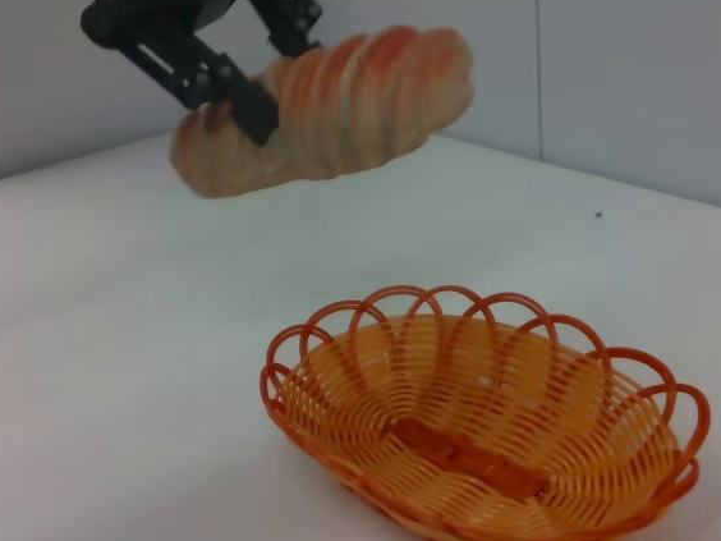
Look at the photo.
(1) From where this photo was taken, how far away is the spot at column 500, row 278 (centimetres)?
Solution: 46.1 cm.
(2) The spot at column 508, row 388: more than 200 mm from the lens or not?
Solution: Yes.
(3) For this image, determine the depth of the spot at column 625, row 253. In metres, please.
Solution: 0.465 m.
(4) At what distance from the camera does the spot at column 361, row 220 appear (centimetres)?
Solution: 57.7 cm.
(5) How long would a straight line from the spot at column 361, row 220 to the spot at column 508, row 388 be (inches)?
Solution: 10.4 in.
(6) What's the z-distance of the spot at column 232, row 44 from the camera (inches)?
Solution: 36.1 in.
